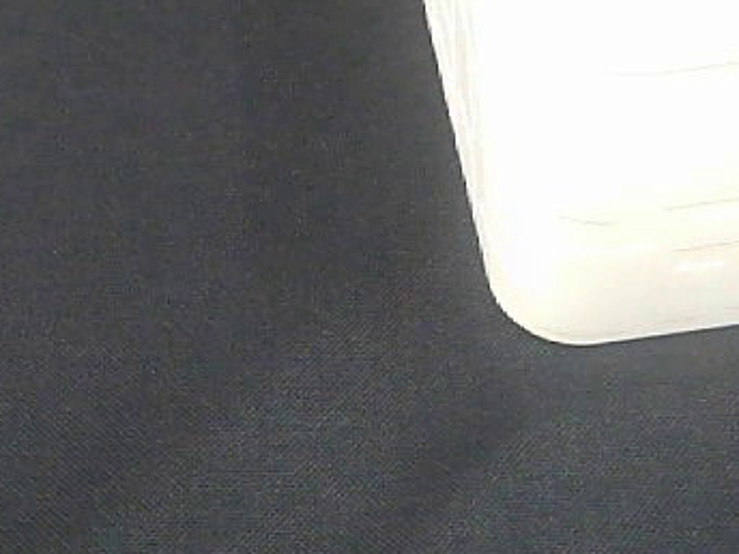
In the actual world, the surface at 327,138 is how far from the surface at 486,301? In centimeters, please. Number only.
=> 10.1
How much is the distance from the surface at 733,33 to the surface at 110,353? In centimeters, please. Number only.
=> 24.0
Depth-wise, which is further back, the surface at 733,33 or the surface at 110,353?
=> surface at 110,353
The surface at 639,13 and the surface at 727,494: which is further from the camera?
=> surface at 727,494
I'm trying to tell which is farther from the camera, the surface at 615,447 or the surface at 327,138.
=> surface at 327,138
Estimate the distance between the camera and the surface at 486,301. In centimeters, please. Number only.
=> 38.7
